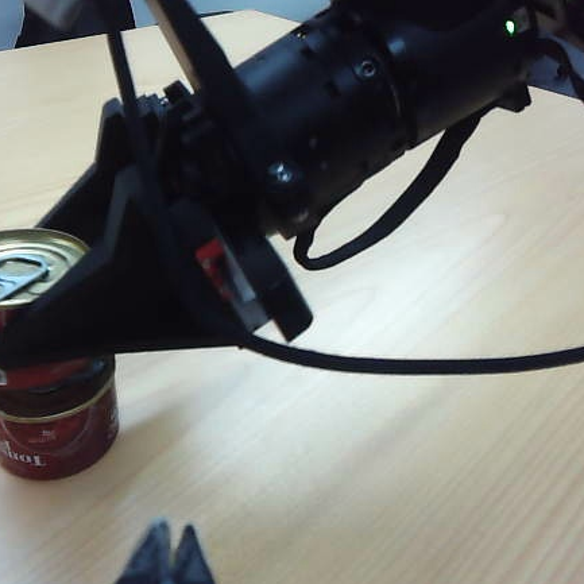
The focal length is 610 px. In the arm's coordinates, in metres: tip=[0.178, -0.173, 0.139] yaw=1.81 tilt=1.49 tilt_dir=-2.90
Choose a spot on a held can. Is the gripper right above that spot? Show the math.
Held can: at (7, 302)
Going straight down, the gripper lands: below the image
Error right in the image ≈ -0.065 m
Error up in the image ≈ 0.108 m
Image right, in the arm's axes = (cos(yaw), sin(yaw)) = (cos(1.81), sin(1.81)) = (-0.237, 0.972)
Image up, in the arm's axes = (-sin(yaw), cos(yaw)) = (-0.972, -0.237)
Move = error right * image right + error up * image up = -0.065 * (-0.237, 0.972) + 0.108 * (-0.972, -0.237) = (-0.090, -0.089) m
Goal = tip + move = (0.178, -0.173) + (-0.090, -0.089) = (0.088, -0.262) m
Distance to move = sqrt((-0.090)^2 + (-0.089)^2) = 0.127 m
Lined up (within 0.02 m)? 0.127 >= 0.02, so no
